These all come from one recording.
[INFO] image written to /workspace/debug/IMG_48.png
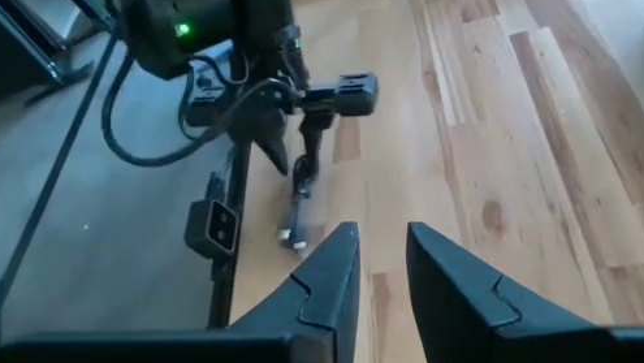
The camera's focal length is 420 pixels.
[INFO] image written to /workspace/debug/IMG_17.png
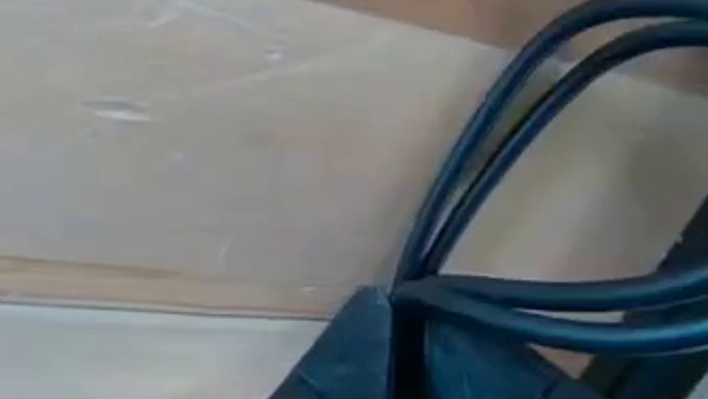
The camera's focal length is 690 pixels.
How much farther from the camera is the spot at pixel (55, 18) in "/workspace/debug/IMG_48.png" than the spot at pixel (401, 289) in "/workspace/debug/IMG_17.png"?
2691 mm.
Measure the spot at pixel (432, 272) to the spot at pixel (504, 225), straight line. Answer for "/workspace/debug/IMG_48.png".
313 mm.
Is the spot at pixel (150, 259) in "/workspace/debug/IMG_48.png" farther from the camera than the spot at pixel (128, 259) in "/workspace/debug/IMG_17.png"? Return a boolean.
True
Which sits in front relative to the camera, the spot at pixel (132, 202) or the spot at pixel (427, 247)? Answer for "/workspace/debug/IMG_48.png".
The spot at pixel (427, 247).
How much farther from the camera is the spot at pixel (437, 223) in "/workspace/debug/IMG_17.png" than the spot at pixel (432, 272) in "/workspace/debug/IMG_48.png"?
27 mm.
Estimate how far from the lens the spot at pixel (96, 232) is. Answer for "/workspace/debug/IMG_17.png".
105 mm.
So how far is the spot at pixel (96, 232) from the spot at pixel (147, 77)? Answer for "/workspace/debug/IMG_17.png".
28 mm.
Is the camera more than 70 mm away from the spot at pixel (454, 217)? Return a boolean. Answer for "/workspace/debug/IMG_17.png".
True
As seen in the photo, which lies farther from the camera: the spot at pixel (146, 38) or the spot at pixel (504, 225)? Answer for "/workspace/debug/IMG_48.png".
The spot at pixel (504, 225).
